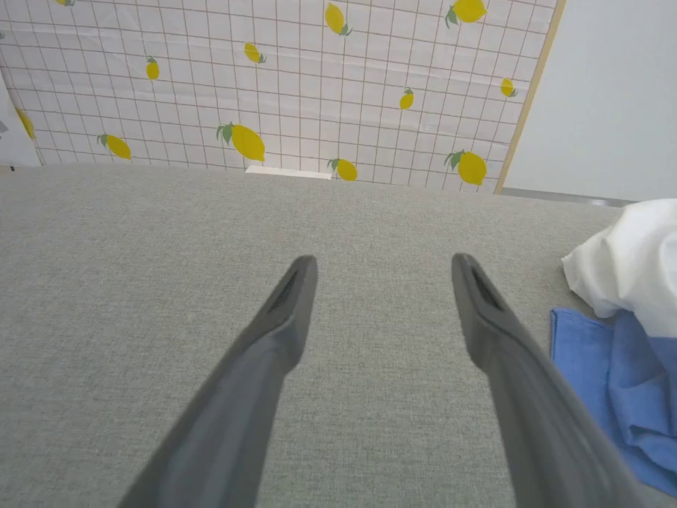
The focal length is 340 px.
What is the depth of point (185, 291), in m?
0.230
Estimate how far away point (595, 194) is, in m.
1.158
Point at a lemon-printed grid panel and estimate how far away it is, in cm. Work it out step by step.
Location: (275, 85)
Edges: (11, 97), (527, 97)
Apparent span = 527 - 11 = 516 px
Physical span ~ 125.2 cm
Distance = focal length * physical span / apparent span = 340 * 125.2 / 516 = 82.5 cm
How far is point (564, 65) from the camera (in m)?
0.925
